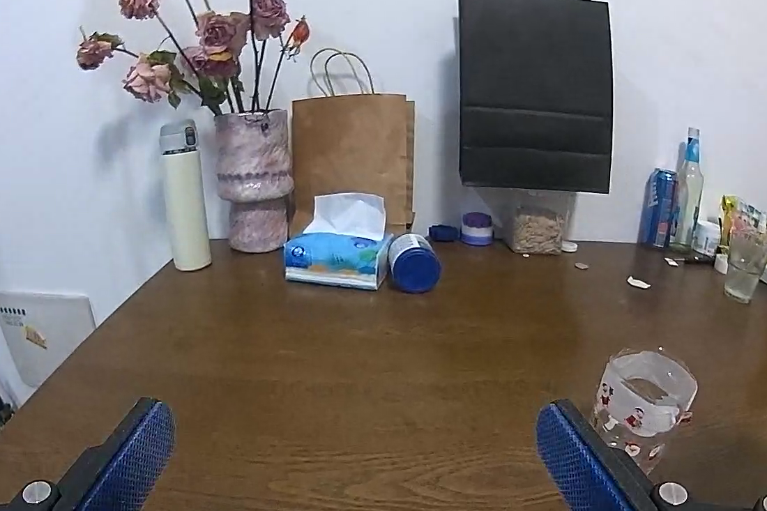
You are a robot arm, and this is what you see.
<question>Suppose two grippers wait at opposite side edges of the image. Which one, right or left, has the longer reach to the flower vase at pixel column 254, row 148?
A: right
B: left</question>
<answer>A</answer>
<question>If you stuck a marker halfway between the cup at pixel column 649, row 406 and the white bottle at pixel column 180, row 158, which side of the marker would the cup at pixel column 649, row 406 be on, left or right?
A: left
B: right</question>
<answer>B</answer>
<question>If the items were numbered upward starting from the bottom of the picture, which of the white bottle at pixel column 180, row 158 or the cup at pixel column 649, row 406 gets the smaller number?
A: the cup
B: the white bottle</question>
<answer>A</answer>
<question>If this photo were flipped top-to-bottom, would the flower vase at pixel column 254, row 148 be to the left or right of the cup at pixel column 649, row 406?
A: right
B: left</question>
<answer>B</answer>
<question>Would the white bottle at pixel column 180, row 158 lead if the white bottle at pixel column 180, row 158 and the cup at pixel column 649, row 406 got reeled in toward the camera together?
A: yes
B: no</question>
<answer>B</answer>
